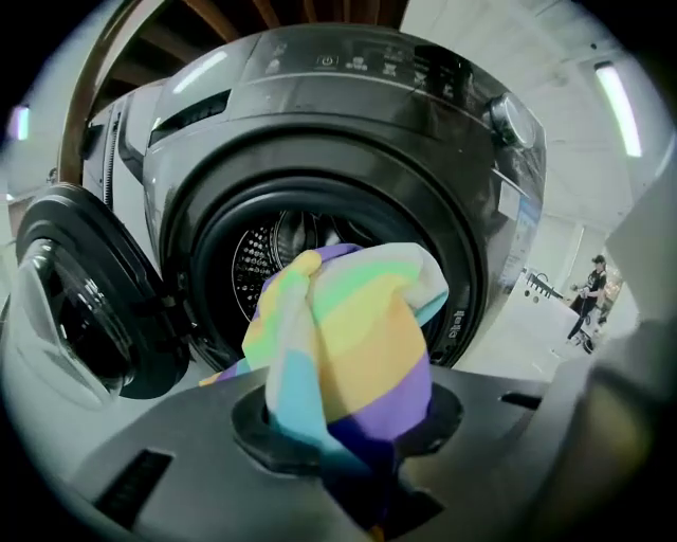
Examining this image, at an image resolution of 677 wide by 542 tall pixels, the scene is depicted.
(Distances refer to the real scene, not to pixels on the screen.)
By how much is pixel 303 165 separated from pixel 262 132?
0.048 meters

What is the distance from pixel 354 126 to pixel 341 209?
0.070 m

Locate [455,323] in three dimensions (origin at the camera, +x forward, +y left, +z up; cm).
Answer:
(18.7, -15.7, -6.9)

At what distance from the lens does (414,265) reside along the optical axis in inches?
4.55

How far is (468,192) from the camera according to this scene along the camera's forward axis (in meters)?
0.116

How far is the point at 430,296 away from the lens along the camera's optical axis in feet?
0.399

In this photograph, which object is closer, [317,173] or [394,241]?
[317,173]

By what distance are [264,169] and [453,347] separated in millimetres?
334

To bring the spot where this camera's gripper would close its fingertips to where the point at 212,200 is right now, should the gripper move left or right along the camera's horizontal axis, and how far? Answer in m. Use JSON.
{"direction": "left", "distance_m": 0.145}

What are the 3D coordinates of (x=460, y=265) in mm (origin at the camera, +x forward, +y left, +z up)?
(150, -130, 9)

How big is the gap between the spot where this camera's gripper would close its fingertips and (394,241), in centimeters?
10.1

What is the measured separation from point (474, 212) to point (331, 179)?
0.454 ft

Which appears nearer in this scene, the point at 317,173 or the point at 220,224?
the point at 317,173

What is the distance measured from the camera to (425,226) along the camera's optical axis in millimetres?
136

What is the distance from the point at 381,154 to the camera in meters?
0.110

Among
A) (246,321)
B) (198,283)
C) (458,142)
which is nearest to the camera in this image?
(458,142)

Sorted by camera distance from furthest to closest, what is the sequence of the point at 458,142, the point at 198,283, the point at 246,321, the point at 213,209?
1. the point at 246,321
2. the point at 198,283
3. the point at 213,209
4. the point at 458,142

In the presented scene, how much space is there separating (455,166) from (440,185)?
0.023 metres

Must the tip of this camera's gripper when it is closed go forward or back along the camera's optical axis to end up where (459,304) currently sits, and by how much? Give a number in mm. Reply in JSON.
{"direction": "forward", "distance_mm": 64}

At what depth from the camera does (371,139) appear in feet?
0.342

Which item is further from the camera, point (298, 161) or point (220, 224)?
point (220, 224)

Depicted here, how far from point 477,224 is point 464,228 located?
16mm

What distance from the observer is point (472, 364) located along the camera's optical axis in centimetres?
23.8

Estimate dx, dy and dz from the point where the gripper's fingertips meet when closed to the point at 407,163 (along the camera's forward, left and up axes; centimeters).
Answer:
(0.2, -4.7, 14.4)

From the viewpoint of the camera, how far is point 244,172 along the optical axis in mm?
122

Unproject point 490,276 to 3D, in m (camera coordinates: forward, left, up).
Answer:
(0.152, -0.180, -0.004)

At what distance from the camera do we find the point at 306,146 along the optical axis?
0.111 metres
